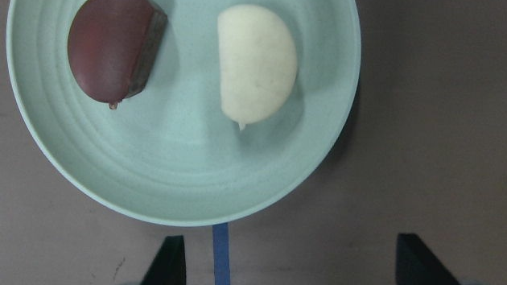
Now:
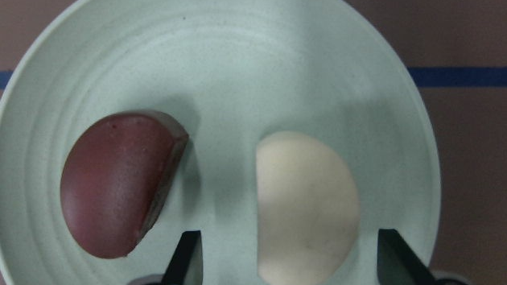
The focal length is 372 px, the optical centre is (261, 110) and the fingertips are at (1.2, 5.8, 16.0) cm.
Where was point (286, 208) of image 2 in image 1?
[241, 57]
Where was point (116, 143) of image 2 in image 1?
[108, 10]
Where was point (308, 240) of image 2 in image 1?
[257, 80]
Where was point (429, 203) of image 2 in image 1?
[353, 60]
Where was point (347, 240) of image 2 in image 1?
[287, 81]
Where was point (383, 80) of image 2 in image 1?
out of view
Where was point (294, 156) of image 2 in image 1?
[245, 18]
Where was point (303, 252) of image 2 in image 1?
[254, 90]
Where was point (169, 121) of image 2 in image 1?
[151, 1]
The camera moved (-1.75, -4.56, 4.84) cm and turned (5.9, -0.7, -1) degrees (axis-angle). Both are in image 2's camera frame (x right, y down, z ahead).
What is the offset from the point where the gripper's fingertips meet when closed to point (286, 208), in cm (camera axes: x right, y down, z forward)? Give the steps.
Same point in image 1: (241, 57)
Lens distortion: small
Without the rotation = (241, 57) rotated by (-5.9, 0.7, 1) degrees = (246, 95)
Shift in y = 95 - 208 = -113 px
Pixels from centre = 95 - 110 = -15 px
Depth = (focal length * move down - pixels from centre * move ahead) / shift = (372 * (-4.56) - (-15) * 4.84) / (-113) = (-1696.32 - (-72.6)) / (-113) = -1623.72 / (-113) = 14.4 cm
Right of the camera = (x - centre x) * depth / focal length = (286 - 261) * 14.4 / 372 = 1.0 cm
Down from the camera = (y - centre y) * depth / focal length = (208 - 110) * 14.4 / 372 = 3.8 cm
From the fingertips = (right, down, depth) - fingertips = (1.0, 3.8, 14.4) - (1.2, 5.8, 16.0) = (-0.2, -2.0, -1.6) cm
Between the fingers? no
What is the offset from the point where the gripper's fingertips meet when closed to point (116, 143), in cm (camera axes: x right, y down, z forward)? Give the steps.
Same point in image 1: (108, 10)
Lens distortion: small
Without the rotation = (108, 10) rotated by (-5.9, 0.7, 1) degrees = (118, 48)
Shift in y = 48 - 143 = -95 px
Pixels from centre = 48 - 110 = -62 px
Depth = (focal length * move down - pixels from centre * move ahead) / shift = (372 * (-4.56) - (-62) * 4.84) / (-95) = (-1696.32 - (-300.08)) / (-95) = -1396.24 / (-95) = 14.7 cm
Right of the camera = (x - centre x) * depth / focal length = (116 - 261) * 14.7 / 372 = -5.7 cm
Down from the camera = (y - centre y) * depth / focal length = (143 - 110) * 14.7 / 372 = 1.3 cm
From the fingertips = (right, down, depth) - fingertips = (-5.7, 1.3, 14.7) - (1.2, 5.8, 16.0) = (-6.9, -4.5, -1.3) cm
Between the fingers? no
